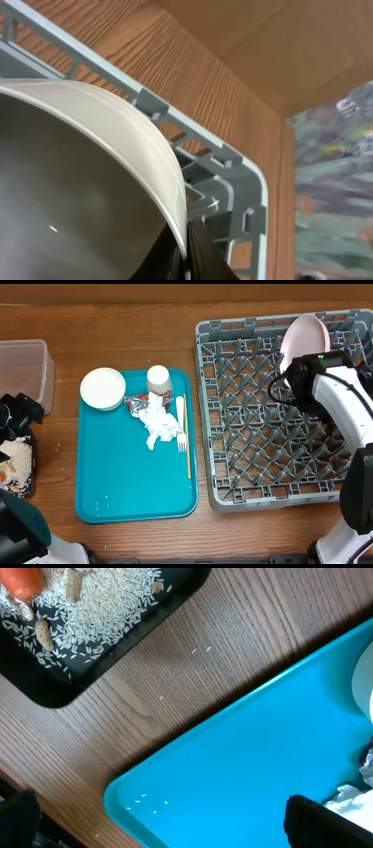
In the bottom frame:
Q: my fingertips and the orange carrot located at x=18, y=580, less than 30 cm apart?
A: yes
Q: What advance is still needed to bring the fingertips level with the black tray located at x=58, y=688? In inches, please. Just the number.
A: 6.5
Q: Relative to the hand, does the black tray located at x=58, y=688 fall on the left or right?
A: left
